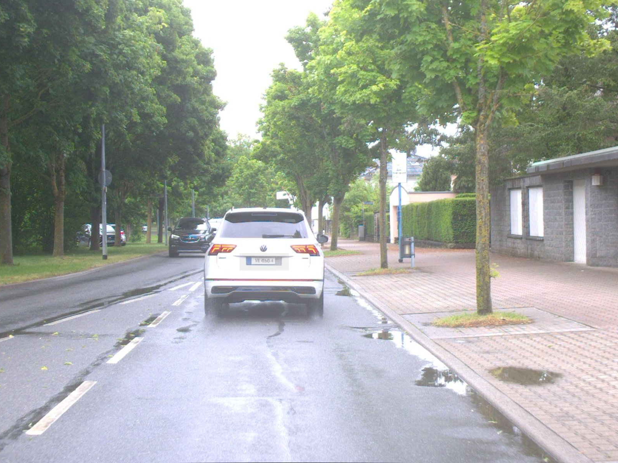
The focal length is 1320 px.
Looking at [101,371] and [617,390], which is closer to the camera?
[617,390]

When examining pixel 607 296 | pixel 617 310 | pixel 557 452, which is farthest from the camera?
pixel 607 296

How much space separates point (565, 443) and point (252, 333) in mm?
8507

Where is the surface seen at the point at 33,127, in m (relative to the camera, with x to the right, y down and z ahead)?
(-9.54, -3.56, 45.57)

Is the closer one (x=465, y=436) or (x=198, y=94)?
(x=465, y=436)

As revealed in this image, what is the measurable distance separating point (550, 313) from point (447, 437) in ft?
33.1

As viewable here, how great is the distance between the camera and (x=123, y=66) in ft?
118

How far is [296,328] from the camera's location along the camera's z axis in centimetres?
1761

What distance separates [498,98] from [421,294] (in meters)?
7.06

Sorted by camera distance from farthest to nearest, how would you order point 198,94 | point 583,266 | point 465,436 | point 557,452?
point 198,94 > point 583,266 > point 465,436 > point 557,452

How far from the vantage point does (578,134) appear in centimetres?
3968

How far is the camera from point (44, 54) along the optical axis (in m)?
31.7

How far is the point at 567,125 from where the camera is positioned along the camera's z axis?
39280 millimetres

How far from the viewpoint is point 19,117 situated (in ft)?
125

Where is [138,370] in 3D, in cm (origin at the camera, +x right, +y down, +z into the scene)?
(-166, 134, 1284)

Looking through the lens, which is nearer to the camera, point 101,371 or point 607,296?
point 101,371

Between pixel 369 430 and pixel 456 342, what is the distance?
6.12 meters

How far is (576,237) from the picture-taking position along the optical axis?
33.3 metres

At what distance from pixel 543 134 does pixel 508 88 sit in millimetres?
22749

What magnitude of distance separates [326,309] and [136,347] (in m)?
4.35

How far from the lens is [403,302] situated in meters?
22.8

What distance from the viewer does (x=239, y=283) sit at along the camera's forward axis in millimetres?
18835

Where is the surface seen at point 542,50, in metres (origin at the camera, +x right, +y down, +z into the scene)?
(3.00, -2.32, 17.08)
